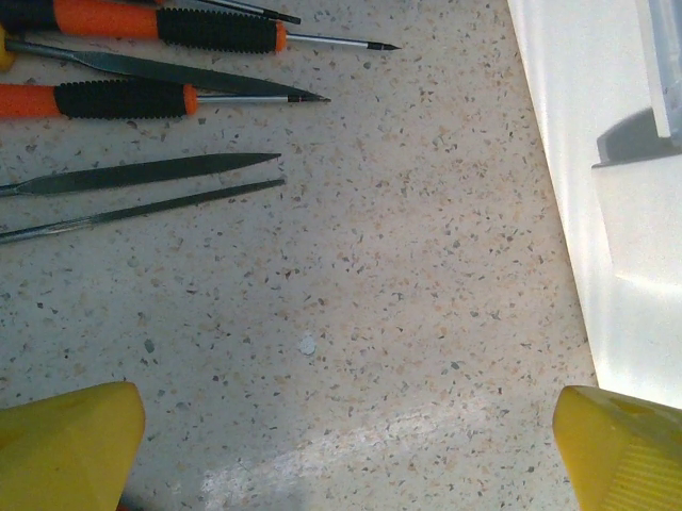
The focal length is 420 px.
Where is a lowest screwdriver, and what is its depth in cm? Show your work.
Pixel: (112, 98)
Edge pixels: (152, 81), (152, 117)
Apparent size = 117 − 81 = 36 px
Physical size ≈ 1.3 cm
Depth = focal length × physical size / apparent size = 420 × 1.3 / 36 = 15.2 cm
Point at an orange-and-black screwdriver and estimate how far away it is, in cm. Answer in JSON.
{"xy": [188, 27], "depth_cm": 15.1}
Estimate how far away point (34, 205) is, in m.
0.151
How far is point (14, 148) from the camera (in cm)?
14.8
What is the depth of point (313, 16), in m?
0.172
